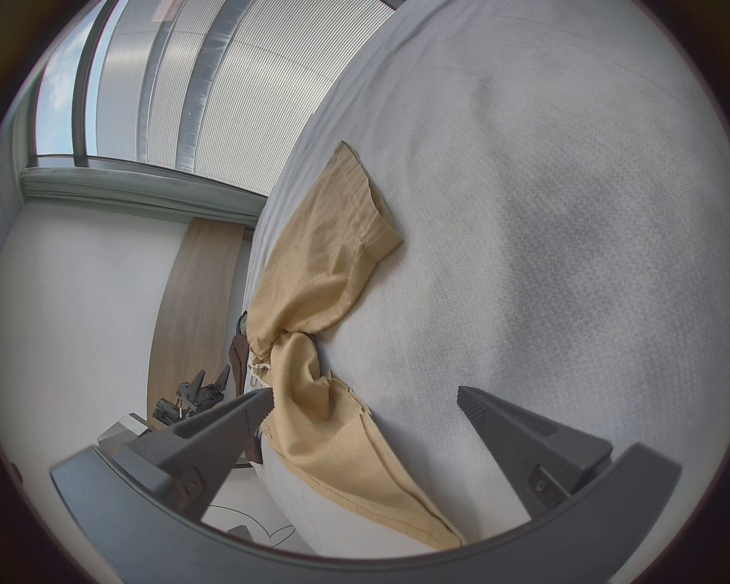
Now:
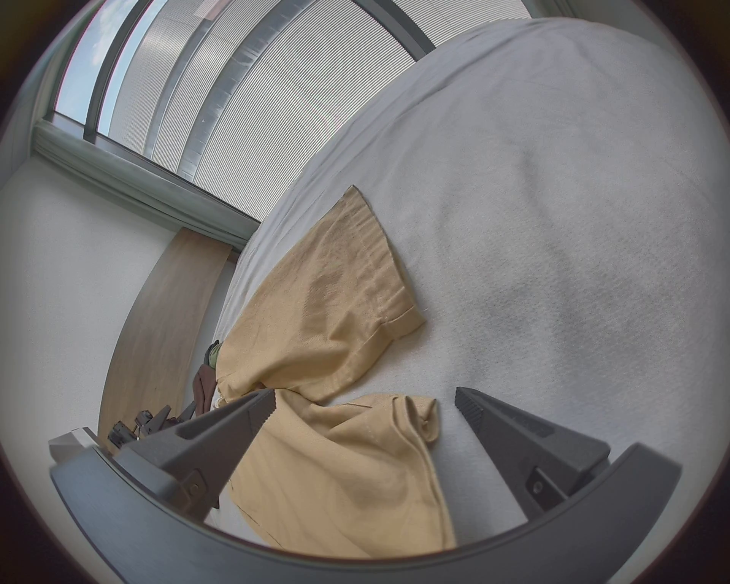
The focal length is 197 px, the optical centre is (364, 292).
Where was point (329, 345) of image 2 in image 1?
[331, 278]
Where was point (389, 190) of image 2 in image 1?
[371, 138]
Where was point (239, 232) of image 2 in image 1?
[249, 210]
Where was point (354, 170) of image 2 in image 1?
[343, 126]
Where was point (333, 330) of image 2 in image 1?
[333, 266]
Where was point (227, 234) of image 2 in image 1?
[238, 215]
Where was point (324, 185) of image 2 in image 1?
[319, 147]
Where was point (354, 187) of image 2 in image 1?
[342, 142]
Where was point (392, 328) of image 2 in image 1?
[374, 249]
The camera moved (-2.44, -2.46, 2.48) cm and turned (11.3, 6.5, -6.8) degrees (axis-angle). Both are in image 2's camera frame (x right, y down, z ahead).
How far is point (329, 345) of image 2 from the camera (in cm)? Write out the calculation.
Same point in image 1: (331, 278)
Lens distortion: small
With the camera's turn undone = (331, 278) rotated by (-11.3, -6.5, 6.8) degrees = (307, 312)
Disparity in y = 312 - 345 = -33 px
Pixels from centre = 312 - 292 = 20 px
Depth = (focal length × move down - pixels from centre × move ahead) / disparity = (197 × (-2.46) - 20 × 2.48) / (-33) = (-484.62 - 49.6) / (-33) = -534.22 / (-33) = 16.2 cm
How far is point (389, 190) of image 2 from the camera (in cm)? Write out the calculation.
Same point in image 1: (371, 138)
Lens distortion: too large to triangulate
Depth by eye ≈ 20.4 cm
